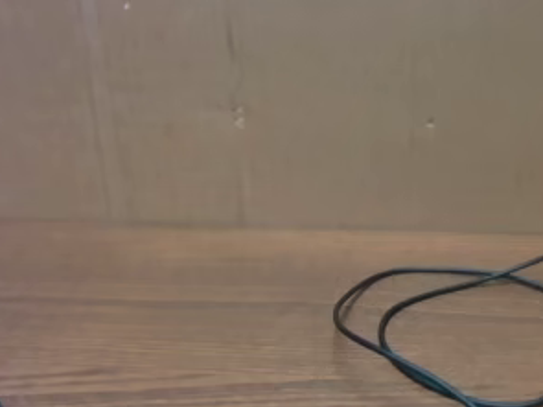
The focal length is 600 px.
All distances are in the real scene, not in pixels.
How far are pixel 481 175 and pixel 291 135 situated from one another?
7.72 inches

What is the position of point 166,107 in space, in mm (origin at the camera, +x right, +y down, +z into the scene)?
(-100, -94, 636)

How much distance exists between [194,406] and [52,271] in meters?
0.258

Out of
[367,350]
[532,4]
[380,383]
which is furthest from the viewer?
[532,4]

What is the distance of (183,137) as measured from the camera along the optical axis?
2.109 ft

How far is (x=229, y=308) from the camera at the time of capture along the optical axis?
0.500 metres

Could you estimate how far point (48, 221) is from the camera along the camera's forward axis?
705 millimetres

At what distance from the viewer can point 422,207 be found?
0.610m

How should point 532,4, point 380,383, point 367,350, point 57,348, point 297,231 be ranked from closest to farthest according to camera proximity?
point 380,383 → point 367,350 → point 57,348 → point 532,4 → point 297,231

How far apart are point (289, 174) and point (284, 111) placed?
0.211 ft

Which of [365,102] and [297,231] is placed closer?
[365,102]

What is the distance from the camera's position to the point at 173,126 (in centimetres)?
64.1

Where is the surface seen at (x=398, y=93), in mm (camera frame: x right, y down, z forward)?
(124, -107, 577)

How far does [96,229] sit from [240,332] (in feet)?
0.902

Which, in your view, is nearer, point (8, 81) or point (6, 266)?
point (6, 266)

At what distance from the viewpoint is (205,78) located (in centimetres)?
61.6

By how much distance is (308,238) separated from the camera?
2.035 feet

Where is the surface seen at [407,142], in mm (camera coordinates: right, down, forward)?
(137, -61, 591)

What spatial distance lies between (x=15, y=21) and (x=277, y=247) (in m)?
0.330

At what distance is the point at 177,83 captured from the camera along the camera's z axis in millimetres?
625

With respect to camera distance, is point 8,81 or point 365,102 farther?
point 8,81

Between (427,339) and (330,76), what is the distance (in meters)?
0.280

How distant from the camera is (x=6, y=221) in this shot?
71.8cm
